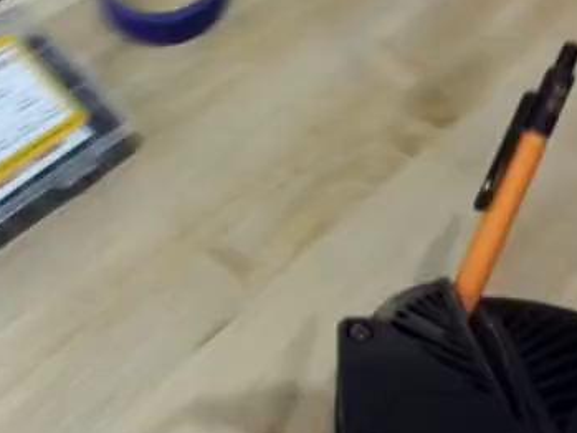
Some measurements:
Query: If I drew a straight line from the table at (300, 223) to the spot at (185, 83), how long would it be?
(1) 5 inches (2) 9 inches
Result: 1
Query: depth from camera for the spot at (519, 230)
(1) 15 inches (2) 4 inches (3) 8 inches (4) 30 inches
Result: 1
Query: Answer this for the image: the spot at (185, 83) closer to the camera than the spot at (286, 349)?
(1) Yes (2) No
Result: 2
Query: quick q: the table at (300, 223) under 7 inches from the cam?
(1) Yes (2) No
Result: 2
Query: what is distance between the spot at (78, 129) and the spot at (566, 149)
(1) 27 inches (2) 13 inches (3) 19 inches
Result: 2
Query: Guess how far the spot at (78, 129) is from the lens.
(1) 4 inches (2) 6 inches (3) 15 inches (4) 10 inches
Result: 3
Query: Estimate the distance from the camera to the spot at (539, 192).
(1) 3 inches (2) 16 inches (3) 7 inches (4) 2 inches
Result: 2
